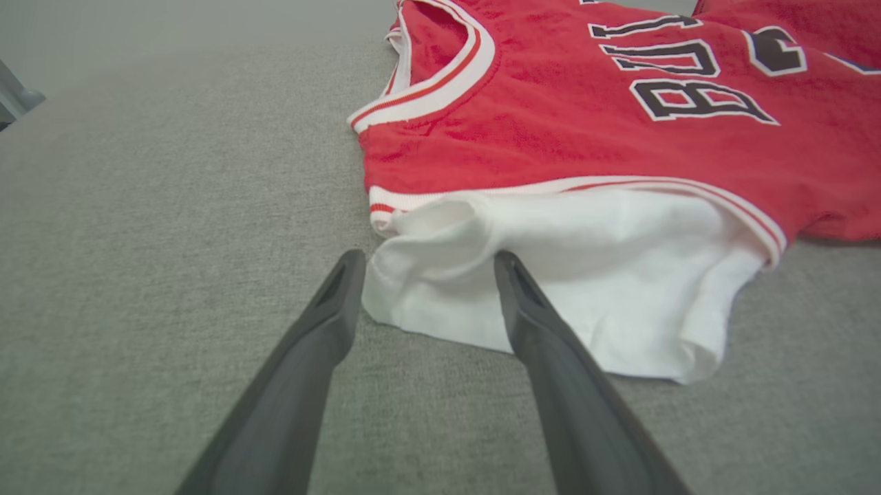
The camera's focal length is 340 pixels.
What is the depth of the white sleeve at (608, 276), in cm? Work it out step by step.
Actual span ≈ 11.4 cm
Endpoints: (391, 237), (733, 299)
Span in pixels = √((733 - 391)² + (299 - 237)²) = 348 px
Distance from the camera = focal length × actual span / span in pixels = 340 × 11.4 / 348 = 11.1 cm
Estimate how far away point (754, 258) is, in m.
0.115
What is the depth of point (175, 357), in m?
0.113
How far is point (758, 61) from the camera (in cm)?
17.3
